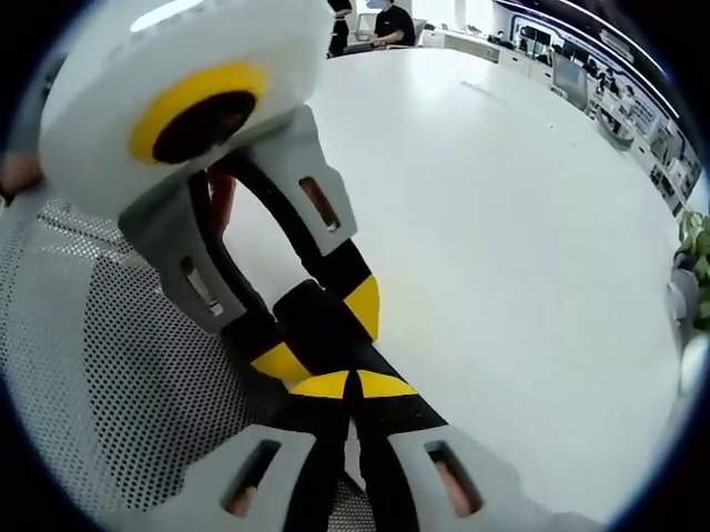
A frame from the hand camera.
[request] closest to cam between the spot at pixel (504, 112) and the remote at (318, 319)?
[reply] the remote at (318, 319)
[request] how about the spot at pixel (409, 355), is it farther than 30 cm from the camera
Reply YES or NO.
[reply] NO
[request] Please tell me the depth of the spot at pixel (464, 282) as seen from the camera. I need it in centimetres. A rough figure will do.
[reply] 16 cm
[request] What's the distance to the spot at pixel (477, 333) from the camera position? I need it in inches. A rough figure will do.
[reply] 6 in
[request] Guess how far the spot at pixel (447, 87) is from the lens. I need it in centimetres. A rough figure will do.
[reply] 36 cm
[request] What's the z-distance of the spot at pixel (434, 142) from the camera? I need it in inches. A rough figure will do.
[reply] 10 in
